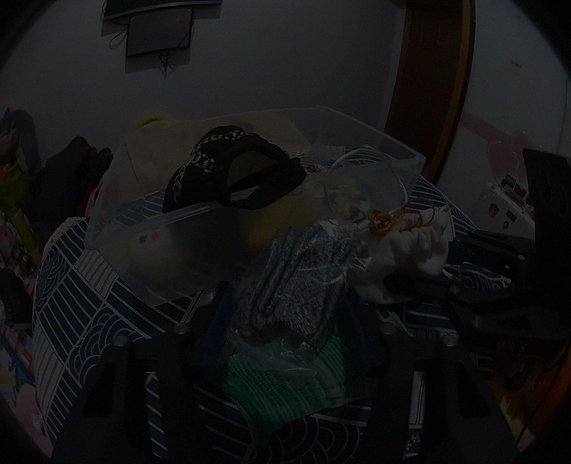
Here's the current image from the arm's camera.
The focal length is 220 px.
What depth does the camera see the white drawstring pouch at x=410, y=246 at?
106 millimetres.
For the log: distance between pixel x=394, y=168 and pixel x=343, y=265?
97 millimetres.
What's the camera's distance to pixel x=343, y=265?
103 millimetres.
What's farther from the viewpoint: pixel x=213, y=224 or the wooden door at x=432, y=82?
The wooden door at x=432, y=82.
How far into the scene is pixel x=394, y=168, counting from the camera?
150 millimetres.
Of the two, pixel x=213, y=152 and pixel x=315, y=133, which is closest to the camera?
Pixel x=213, y=152.
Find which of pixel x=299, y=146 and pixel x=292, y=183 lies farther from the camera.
Pixel x=299, y=146.
